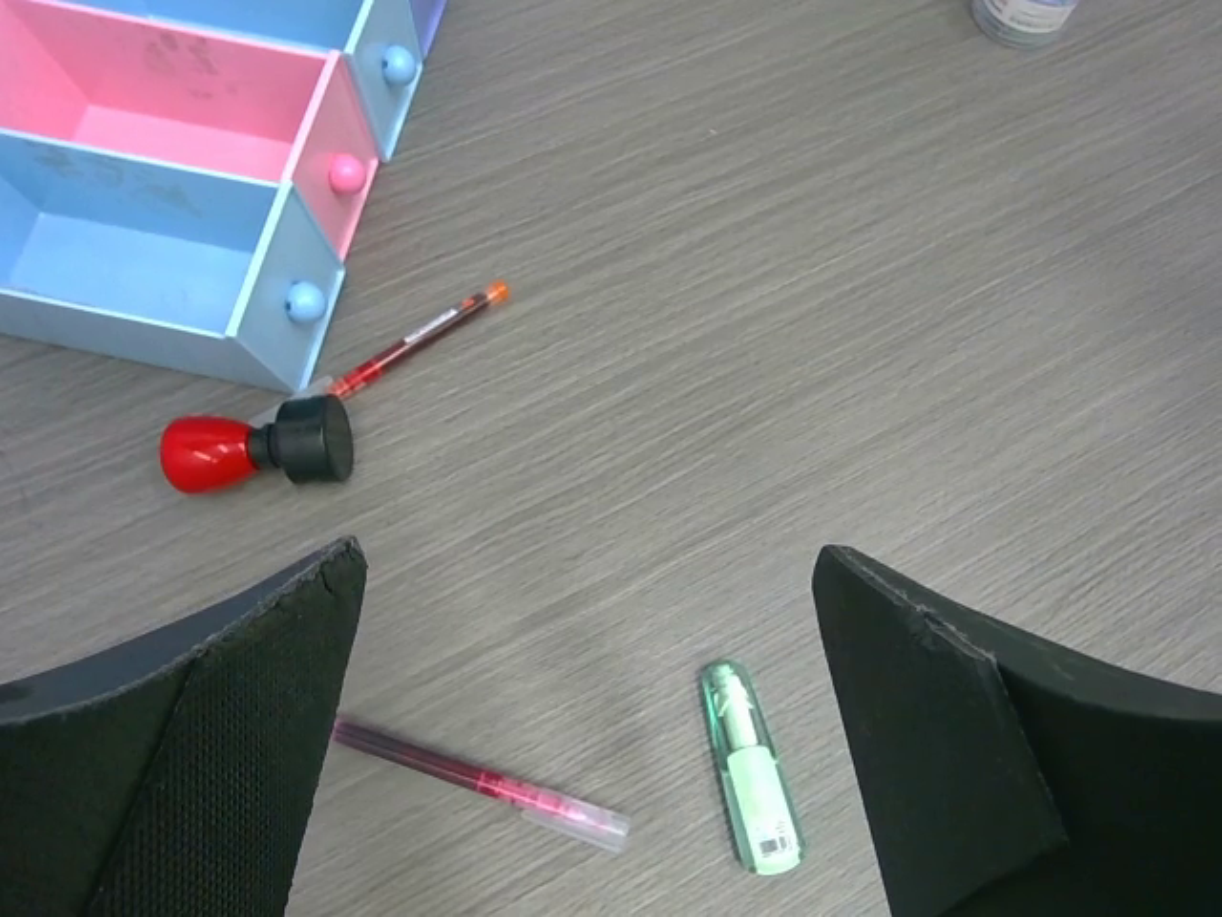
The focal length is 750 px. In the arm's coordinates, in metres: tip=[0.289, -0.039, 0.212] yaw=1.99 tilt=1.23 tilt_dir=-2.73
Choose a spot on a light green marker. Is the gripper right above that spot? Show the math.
Light green marker: pixel (770, 841)
Going straight down, the gripper lands at: (593, 656)
Offset right in the picture ≈ 0.072 m
Offset up in the picture ≈ -0.075 m
Picture right, in the arm's axes = (cos(yaw), sin(yaw)) = (cos(1.99), sin(1.99)) = (-0.407, 0.913)
Picture up, in the arm's axes = (-sin(yaw), cos(yaw)) = (-0.913, -0.407)
Move = offset right × picture right + offset up × picture up = 0.072 × (-0.407, 0.913) + (-0.075) × (-0.913, -0.407) = (0.039, 0.096) m
New position = tip + move = (0.289, -0.039) + (0.039, 0.096) = (0.328, 0.057) m
Distance to move = √(0.039² + 0.096²) = 0.104 m
Lined up (within 0.02 m)? 0.104 ≥ 0.02, so no
